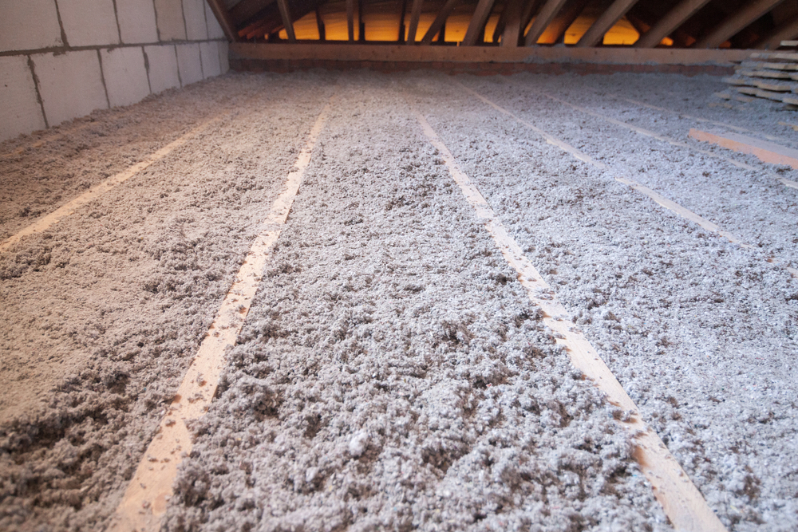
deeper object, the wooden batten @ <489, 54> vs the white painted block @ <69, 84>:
The wooden batten.
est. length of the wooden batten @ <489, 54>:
15.4 ft.
